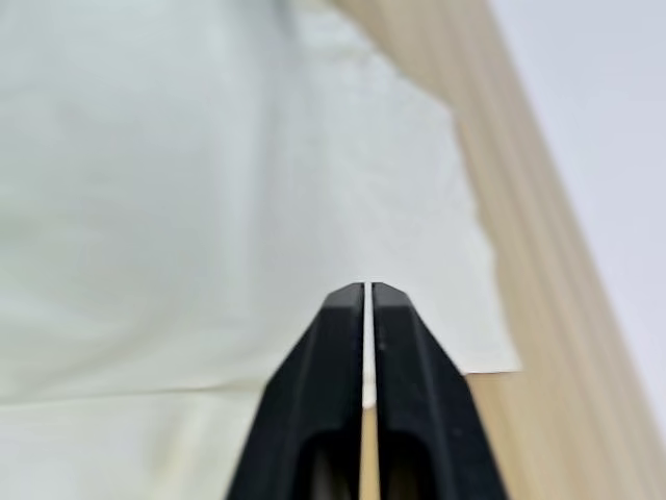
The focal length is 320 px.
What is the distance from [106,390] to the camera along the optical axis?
0.354ft

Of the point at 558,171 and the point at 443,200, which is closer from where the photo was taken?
the point at 443,200

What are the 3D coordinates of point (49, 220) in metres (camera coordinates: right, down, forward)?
(-0.104, -0.017, 0.112)

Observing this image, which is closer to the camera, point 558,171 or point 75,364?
point 75,364

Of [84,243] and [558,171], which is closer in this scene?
[84,243]

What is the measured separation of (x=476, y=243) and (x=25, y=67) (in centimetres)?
37.9

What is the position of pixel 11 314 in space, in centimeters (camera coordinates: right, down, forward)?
(-10.3, 1.5, 9.8)

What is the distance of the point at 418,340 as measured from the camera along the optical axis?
6.9 cm

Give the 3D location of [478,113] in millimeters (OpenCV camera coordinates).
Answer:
(204, -229, 472)

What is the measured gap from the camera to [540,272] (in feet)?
1.573

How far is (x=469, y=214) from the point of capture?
382mm

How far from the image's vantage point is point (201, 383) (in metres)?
0.128

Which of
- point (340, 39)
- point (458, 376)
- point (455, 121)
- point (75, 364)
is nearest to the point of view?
point (458, 376)

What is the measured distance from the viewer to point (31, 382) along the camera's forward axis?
9.6 cm

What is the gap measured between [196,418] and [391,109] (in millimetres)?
325

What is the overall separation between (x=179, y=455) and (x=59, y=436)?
0.038m

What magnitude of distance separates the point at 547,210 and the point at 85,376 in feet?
1.946

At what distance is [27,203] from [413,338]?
13.7 centimetres

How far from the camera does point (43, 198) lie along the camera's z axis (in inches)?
4.42

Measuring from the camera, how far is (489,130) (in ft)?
1.575

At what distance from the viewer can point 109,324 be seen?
114 millimetres

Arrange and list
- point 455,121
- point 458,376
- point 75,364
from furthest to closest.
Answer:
point 455,121 > point 75,364 > point 458,376

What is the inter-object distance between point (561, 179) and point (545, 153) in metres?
0.056
